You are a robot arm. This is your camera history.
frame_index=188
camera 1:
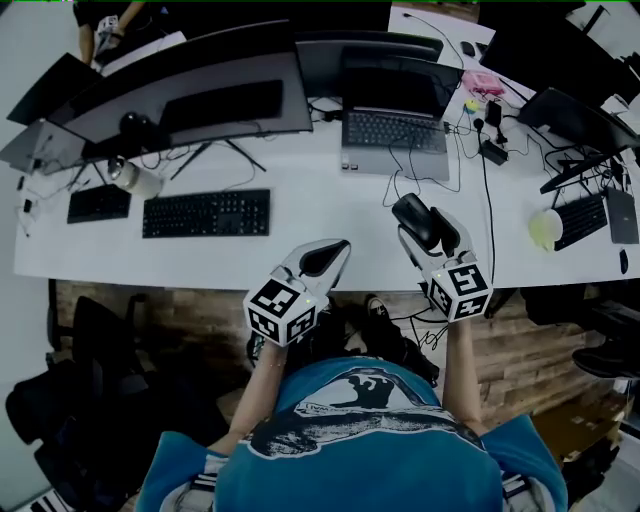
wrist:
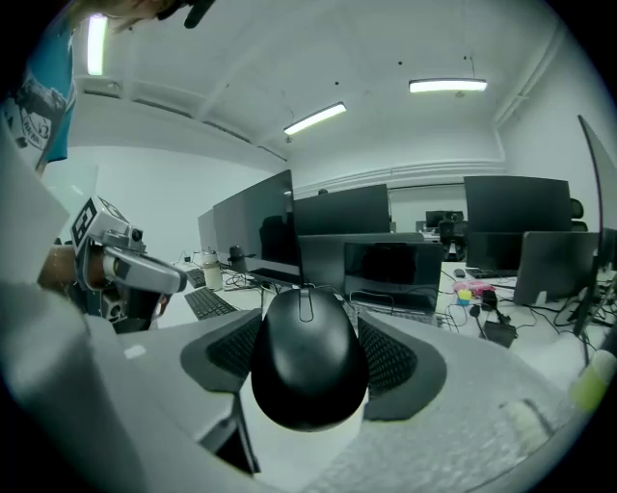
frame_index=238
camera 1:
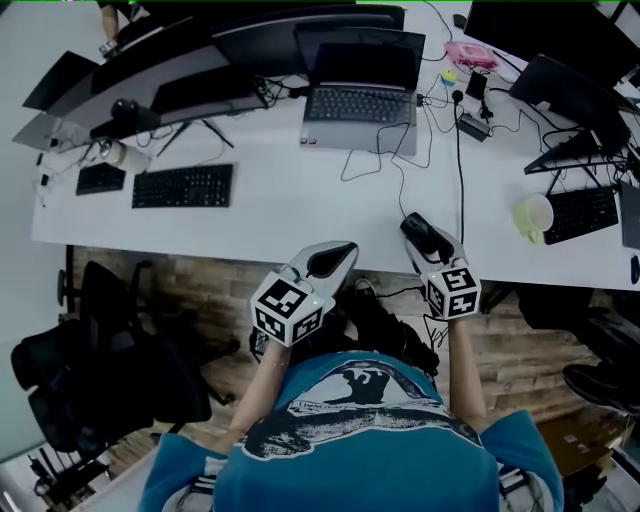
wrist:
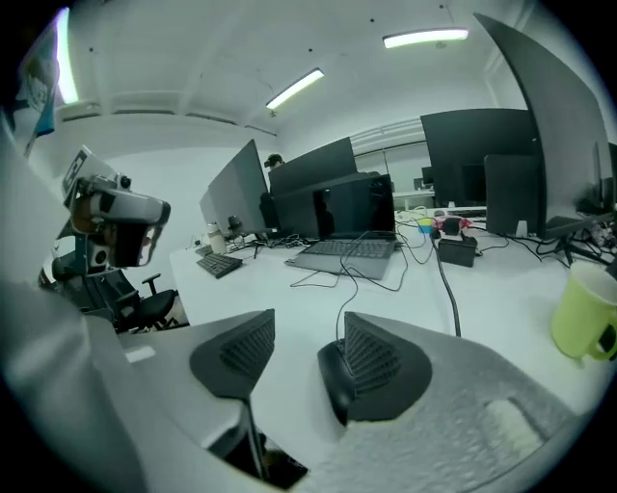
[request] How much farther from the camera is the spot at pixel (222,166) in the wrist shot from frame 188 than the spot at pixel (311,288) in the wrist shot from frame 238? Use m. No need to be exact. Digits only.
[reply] 2.1
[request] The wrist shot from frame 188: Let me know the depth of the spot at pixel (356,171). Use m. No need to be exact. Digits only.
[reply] 2.8
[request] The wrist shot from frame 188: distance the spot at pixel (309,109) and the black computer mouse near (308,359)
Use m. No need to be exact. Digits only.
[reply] 3.3
